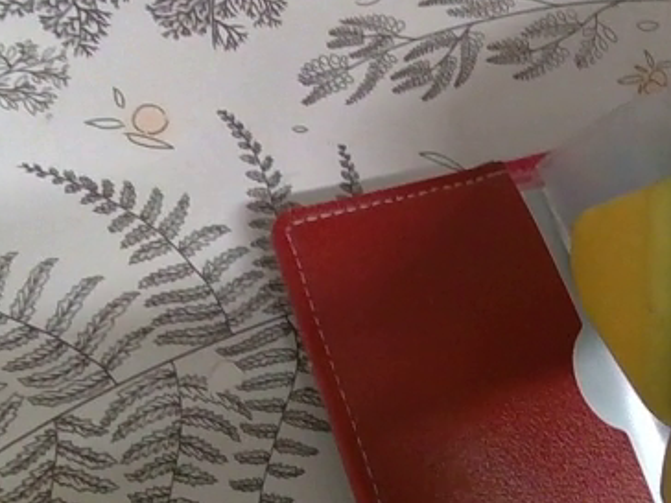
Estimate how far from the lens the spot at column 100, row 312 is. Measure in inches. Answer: ~5.8 in
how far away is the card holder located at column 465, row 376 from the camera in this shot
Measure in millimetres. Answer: ~147 mm
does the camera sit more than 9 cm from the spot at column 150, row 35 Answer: yes
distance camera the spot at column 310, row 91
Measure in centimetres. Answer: ~16.6 cm
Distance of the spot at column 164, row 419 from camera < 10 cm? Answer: no
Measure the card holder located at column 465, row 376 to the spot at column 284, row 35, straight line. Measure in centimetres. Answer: ~8.8 cm
